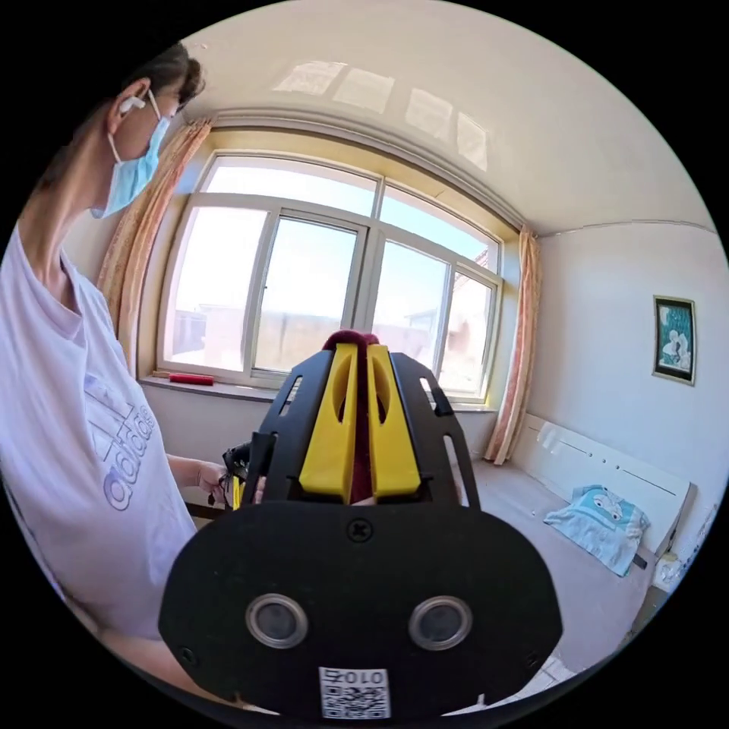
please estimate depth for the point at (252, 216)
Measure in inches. Maybe 44.0 in.
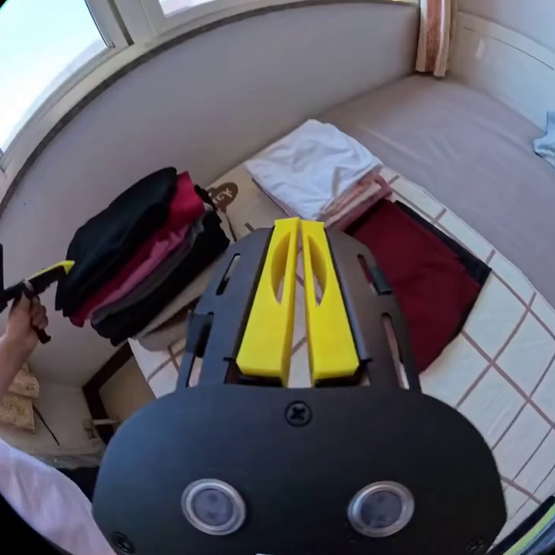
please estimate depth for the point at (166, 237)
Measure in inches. Maybe 12.9 in.
